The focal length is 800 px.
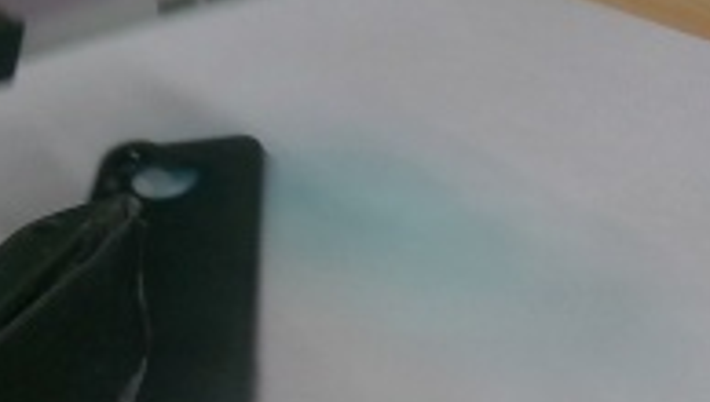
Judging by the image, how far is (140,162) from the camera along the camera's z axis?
1.224 ft

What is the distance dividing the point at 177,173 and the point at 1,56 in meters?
0.162

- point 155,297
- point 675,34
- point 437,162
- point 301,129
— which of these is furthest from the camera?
point 675,34

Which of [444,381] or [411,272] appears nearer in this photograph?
[444,381]

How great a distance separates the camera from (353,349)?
0.940ft

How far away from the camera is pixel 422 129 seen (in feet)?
1.276

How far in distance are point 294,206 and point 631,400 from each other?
16.5cm

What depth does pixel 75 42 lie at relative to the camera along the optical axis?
209mm

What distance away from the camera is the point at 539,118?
1.266 ft

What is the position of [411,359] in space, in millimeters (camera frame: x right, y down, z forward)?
(20, 56, 279)

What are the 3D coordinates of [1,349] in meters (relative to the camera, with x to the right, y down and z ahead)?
(-0.029, 0.012, 0.066)

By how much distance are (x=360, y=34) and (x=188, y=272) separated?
21.6cm

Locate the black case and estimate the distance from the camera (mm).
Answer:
(195,272), 311 mm

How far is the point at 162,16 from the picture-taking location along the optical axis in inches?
7.88

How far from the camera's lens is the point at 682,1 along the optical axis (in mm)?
510

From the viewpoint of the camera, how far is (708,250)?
0.303 m

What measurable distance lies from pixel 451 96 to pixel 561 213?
0.349 feet

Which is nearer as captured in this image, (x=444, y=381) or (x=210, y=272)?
(x=444, y=381)
